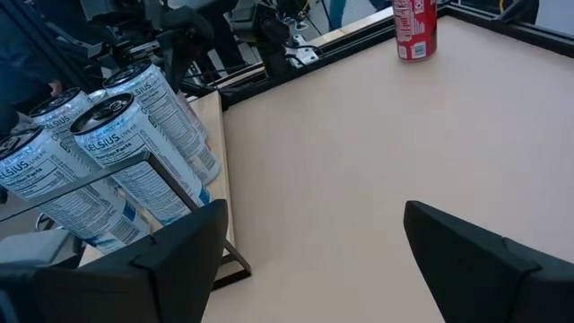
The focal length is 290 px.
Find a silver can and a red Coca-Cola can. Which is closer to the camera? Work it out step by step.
Silver can: pixel (140, 81), depth ≈ 28.8 cm
Red Coca-Cola can: pixel (415, 31), depth ≈ 46.7 cm
Compare the depths: 28.8 < 46.7
Closer: silver can
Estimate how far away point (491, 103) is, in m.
0.373
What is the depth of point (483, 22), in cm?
51.1
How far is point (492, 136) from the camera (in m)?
0.334
